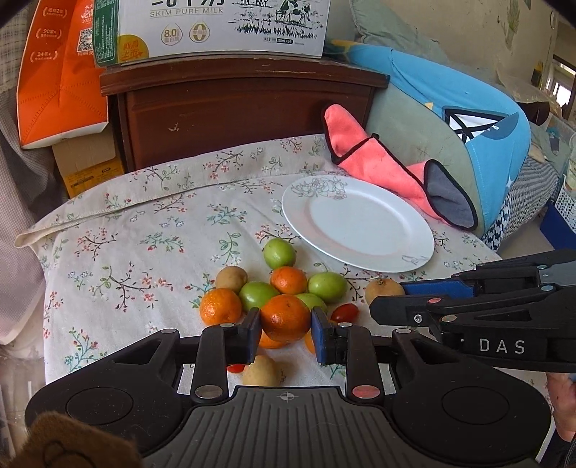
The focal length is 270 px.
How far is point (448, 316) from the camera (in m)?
0.105
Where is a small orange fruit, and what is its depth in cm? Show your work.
Position in the image: (284, 315)
Endpoints: (268, 336), (302, 302)
Apparent size = √((302 - 268)² + (336 - 302)²) = 48 px
Real size ≈ 2.7 cm
Distance from the camera = focal length × real size / apparent size = 270 × 2.7 / 48 = 15.2 cm
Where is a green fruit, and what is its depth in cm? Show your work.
Position in the image: (327, 285)
Endpoints: (312, 276), (343, 295)
Apparent size = √((343 - 312)² + (295 - 276)²) = 36 px
Real size ≈ 3.2 cm
Distance from the camera = focal length × real size / apparent size = 270 × 3.2 / 36 = 24.0 cm
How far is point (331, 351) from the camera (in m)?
0.102
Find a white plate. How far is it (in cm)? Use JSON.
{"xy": [352, 220], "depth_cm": 33.8}
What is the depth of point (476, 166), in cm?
33.7
